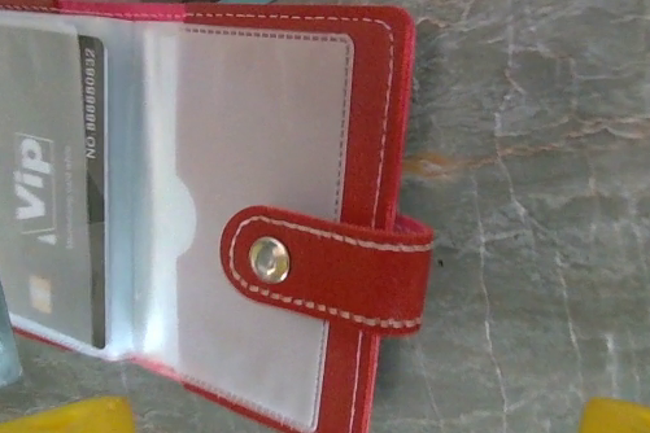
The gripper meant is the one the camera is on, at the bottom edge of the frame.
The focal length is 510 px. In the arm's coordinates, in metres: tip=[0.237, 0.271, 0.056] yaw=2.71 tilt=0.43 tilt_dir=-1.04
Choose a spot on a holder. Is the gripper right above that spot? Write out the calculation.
Holder: pixel (370, 314)
Going straight down, the gripper lands at: (410, 340)
Error right in the picture ≈ -0.002 m
Error up in the picture ≈ 0.016 m
Picture right, in the arm's axes = (cos(yaw), sin(yaw)) = (cos(2.71), sin(2.71)) = (-0.908, 0.418)
Picture up, in the arm's axes = (-sin(yaw), cos(yaw)) = (-0.418, -0.908)
Move = error right × picture right + error up × picture up = -0.002 × (-0.908, 0.418) + 0.016 × (-0.418, -0.908) = (-0.005, -0.015) m
Target = tip + move = (0.237, 0.271) + (-0.005, -0.015) = (0.232, 0.256) m
Distance to move = √((-0.005)² + (-0.015)²) = 0.016 m
Lined up (within 0.02 m)? 0.016 < 0.02, so yes
